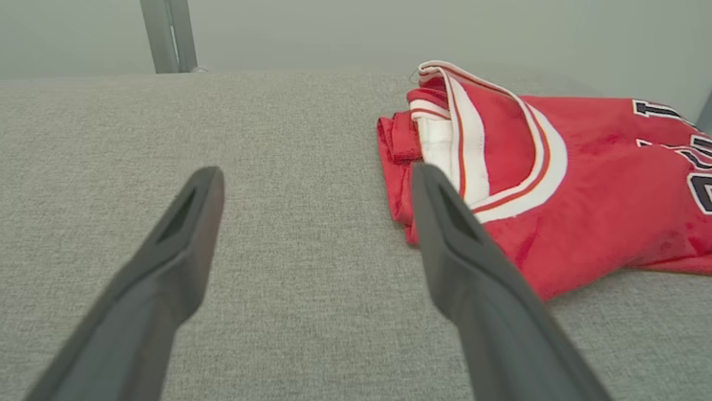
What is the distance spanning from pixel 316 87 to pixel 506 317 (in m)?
0.368

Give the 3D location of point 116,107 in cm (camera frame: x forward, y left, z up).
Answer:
(37.0, 20.2, 7.7)

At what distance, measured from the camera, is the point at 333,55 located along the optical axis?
67.2 centimetres

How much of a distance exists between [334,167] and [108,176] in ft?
0.497

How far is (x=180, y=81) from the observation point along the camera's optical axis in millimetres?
420

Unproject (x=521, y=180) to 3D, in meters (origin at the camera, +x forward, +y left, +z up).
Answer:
(0.297, -0.099, 0.013)

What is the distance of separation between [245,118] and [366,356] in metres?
0.219

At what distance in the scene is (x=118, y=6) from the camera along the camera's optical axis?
582mm

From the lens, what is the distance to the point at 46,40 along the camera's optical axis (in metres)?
0.597

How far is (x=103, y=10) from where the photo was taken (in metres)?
0.581

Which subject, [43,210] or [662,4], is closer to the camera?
[43,210]

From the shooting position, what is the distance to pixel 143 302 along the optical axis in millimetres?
73

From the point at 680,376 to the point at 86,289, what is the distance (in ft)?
0.913

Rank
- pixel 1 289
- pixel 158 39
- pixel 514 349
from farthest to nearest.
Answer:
pixel 158 39, pixel 1 289, pixel 514 349

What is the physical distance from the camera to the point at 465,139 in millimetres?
316

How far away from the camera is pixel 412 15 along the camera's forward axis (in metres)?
0.659

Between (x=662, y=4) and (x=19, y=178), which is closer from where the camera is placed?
(x=19, y=178)

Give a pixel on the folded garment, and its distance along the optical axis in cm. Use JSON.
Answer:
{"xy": [578, 182], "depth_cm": 28.2}
